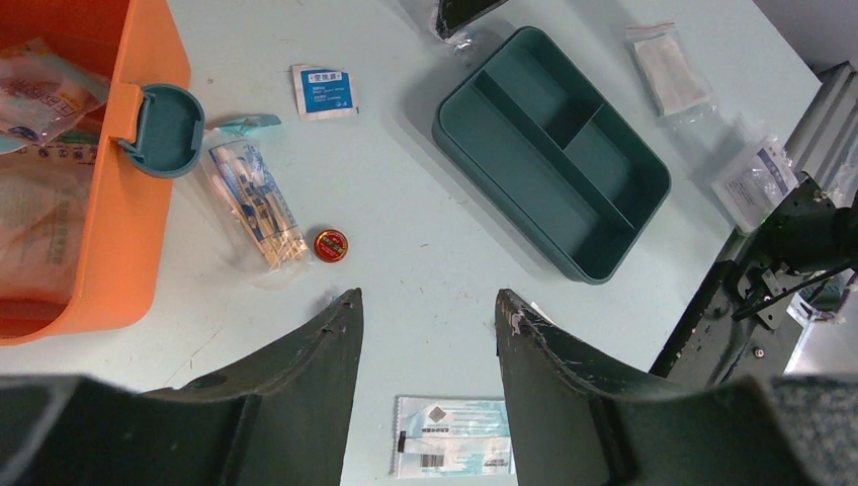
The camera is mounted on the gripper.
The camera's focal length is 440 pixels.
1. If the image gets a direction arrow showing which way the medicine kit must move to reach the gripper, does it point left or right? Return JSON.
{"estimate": "right"}
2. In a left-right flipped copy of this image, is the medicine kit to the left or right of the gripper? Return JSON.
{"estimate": "right"}
